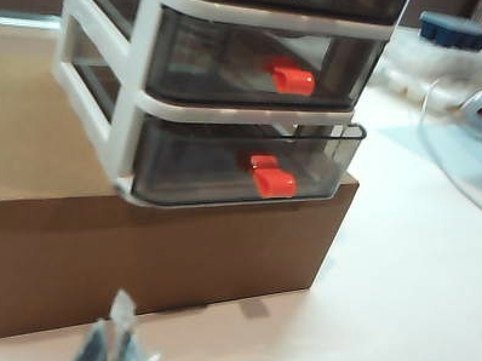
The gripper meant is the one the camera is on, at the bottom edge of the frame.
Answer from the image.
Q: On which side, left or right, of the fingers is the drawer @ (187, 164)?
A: The answer is right.
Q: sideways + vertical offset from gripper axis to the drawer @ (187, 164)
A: Go 1.8 centimetres to the right and 6.8 centimetres down.
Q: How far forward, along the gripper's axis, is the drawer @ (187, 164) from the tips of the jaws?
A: Approx. 16.8 centimetres.
